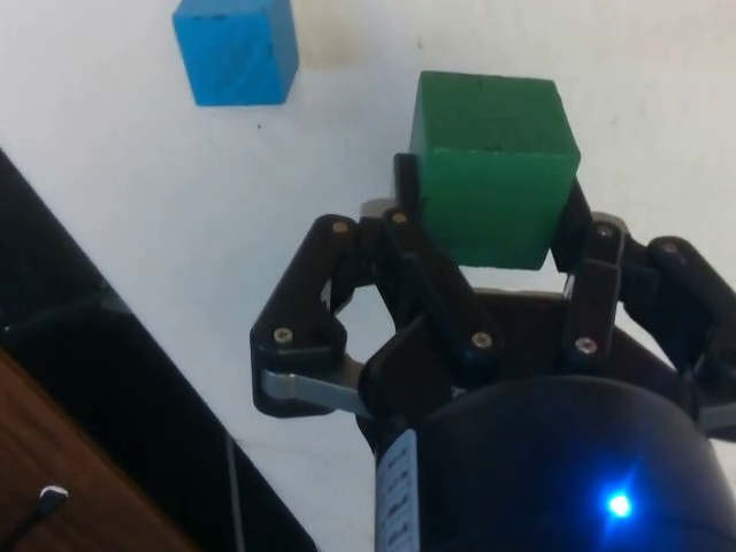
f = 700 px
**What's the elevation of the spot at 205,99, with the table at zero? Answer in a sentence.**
It's 5.0 centimetres up.

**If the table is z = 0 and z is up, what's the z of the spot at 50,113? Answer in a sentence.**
It's 0.0 centimetres up.

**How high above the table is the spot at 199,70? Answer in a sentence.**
It's 5.0 centimetres up.

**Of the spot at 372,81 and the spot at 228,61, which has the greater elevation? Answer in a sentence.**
The spot at 228,61 is higher.

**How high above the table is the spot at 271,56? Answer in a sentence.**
It's 4.9 centimetres up.

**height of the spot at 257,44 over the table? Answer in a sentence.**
It's 5.0 centimetres up.

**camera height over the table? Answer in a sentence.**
It's 37.8 centimetres up.

